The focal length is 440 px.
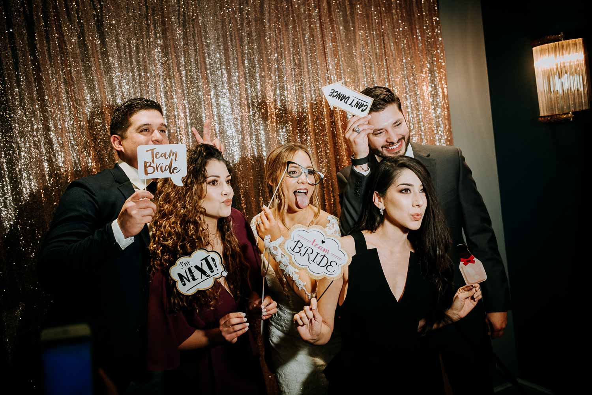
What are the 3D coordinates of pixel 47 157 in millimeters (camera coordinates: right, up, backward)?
(-1112, 177, -1980)

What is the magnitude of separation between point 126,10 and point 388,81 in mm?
1464

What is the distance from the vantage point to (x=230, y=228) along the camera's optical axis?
1813 mm

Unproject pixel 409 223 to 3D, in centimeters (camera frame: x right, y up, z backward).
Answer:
(43, -10, -169)

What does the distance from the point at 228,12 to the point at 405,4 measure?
1.13 meters

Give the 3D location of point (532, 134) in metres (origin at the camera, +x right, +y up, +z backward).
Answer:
(1.43, 0.38, -2.67)

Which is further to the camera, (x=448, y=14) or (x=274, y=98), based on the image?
(x=448, y=14)

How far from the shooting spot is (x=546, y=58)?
2.42 meters

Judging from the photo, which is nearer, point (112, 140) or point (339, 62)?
point (112, 140)

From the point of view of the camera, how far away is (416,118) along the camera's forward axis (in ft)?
8.82

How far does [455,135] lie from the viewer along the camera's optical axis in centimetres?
290

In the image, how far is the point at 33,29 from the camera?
1976 millimetres

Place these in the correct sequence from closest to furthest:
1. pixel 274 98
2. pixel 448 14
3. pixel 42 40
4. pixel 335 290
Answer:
pixel 335 290
pixel 42 40
pixel 274 98
pixel 448 14

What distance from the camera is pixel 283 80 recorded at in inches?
92.9

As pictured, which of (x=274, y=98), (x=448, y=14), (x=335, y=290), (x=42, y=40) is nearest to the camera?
(x=335, y=290)

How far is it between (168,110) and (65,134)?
0.47 meters

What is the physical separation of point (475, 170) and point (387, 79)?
87 centimetres

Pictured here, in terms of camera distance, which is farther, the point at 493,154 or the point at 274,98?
the point at 493,154

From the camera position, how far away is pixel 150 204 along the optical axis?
1.52 meters

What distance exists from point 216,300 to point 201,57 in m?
1.22

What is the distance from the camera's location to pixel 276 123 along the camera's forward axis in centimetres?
235

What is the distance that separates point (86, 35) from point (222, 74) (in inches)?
25.3

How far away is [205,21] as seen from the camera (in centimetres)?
224
